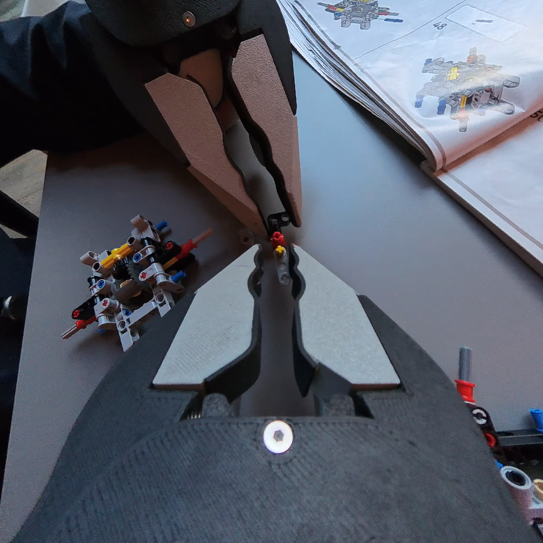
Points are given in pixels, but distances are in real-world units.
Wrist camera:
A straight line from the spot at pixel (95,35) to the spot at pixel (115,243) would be 0.142 metres long.
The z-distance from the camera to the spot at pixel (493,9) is 0.166 metres.
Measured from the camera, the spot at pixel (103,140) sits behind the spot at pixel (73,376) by 0.077 metres.
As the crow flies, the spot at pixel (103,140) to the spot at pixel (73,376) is 0.231 metres.
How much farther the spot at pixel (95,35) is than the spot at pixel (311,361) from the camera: 0.043 metres.
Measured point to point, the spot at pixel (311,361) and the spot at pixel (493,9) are 0.274 metres apart.
